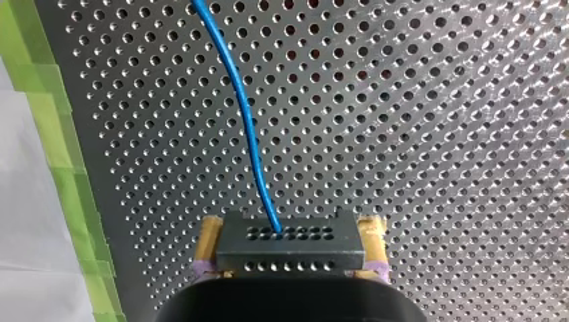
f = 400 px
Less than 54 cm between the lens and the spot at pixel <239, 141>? Yep.
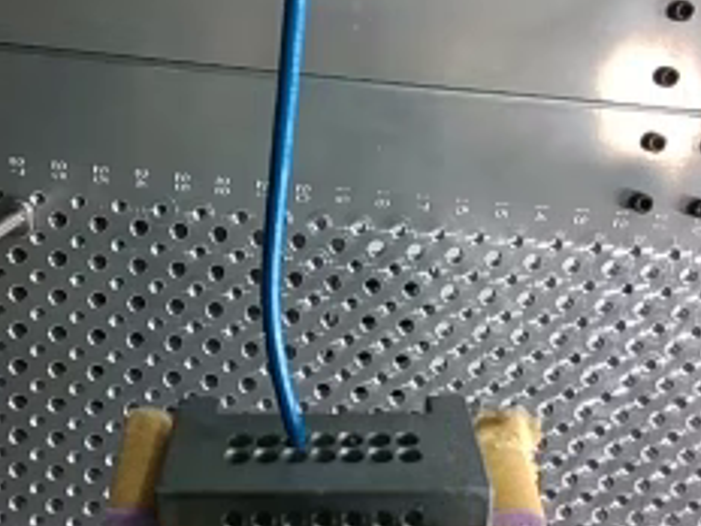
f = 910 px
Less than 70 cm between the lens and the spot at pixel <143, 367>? Yep.
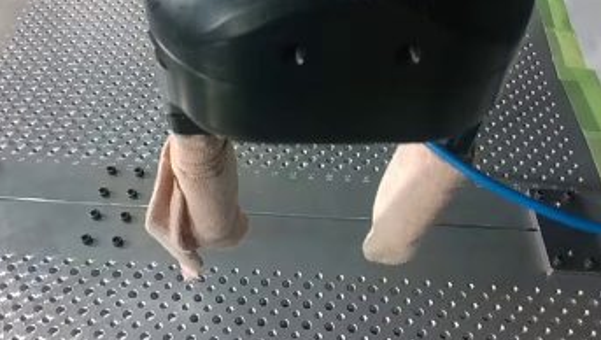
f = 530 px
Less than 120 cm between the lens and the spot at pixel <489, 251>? Yep.
